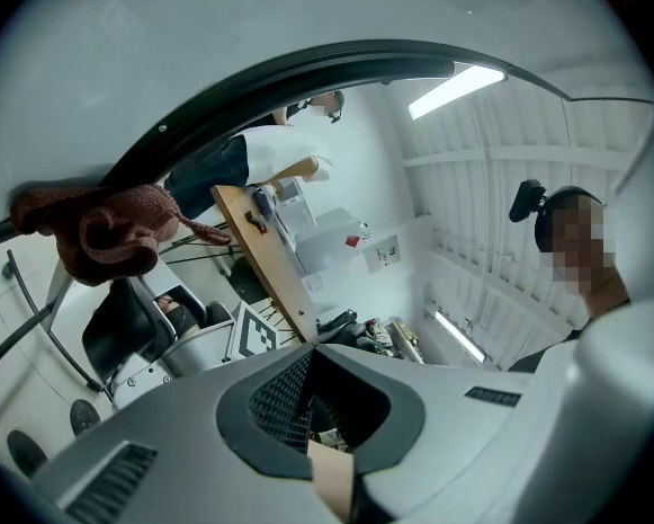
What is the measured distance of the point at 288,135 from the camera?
0.67 m

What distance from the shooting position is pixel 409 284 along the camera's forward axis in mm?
3115

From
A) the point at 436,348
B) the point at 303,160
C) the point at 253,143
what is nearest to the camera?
the point at 253,143

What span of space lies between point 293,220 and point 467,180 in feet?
6.79

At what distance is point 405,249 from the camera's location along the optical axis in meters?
2.71

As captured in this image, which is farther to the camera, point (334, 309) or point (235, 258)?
point (334, 309)

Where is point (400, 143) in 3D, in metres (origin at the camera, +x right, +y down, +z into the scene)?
(1.113, -1.756, 2.127)

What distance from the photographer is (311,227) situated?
1.39m

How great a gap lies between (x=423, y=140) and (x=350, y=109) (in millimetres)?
1079

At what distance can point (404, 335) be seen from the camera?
3.18 m

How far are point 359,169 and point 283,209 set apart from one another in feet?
5.15

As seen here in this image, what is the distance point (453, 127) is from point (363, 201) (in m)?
1.50

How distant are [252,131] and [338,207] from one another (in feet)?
6.04

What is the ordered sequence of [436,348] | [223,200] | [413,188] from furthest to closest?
[436,348], [413,188], [223,200]

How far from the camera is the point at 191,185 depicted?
0.59 meters

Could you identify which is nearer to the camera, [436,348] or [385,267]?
[385,267]

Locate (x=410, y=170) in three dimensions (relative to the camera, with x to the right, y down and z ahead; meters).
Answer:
(1.321, -1.419, 2.335)

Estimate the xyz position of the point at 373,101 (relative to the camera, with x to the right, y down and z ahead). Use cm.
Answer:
(67.9, -223.5, 180.4)

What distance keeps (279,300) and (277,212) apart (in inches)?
30.49

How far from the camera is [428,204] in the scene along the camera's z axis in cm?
247.5

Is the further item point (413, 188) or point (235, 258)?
point (413, 188)

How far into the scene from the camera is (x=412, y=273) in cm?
299.4

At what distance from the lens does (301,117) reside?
177.2cm
